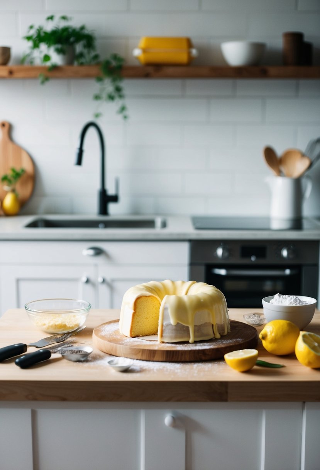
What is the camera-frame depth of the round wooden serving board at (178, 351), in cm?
125.7
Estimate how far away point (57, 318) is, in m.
1.41
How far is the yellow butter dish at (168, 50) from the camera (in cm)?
295.5
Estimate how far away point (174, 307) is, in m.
1.31
